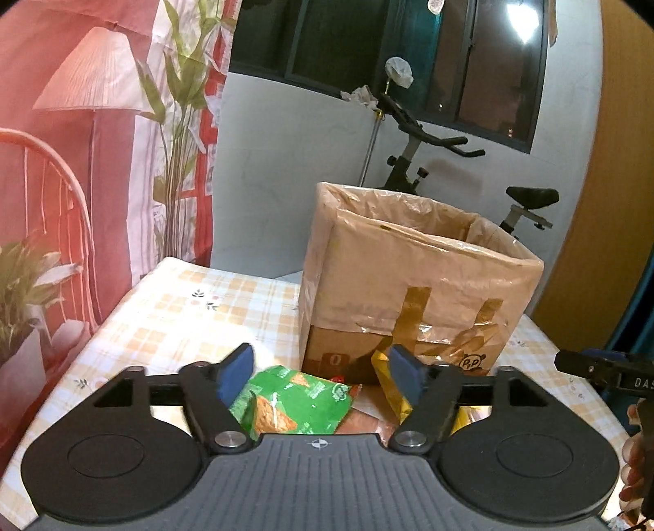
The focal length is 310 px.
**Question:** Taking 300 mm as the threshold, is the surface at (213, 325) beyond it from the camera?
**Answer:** Yep.

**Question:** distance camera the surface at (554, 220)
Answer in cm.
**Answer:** Estimated at 111.9 cm.

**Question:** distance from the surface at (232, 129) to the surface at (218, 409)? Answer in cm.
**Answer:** About 119.8 cm.

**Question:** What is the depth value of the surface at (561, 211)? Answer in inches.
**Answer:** Roughly 42.8 in.

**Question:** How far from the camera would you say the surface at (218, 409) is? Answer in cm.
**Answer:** 7.1 cm.

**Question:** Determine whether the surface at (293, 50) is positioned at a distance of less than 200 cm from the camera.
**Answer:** Yep.

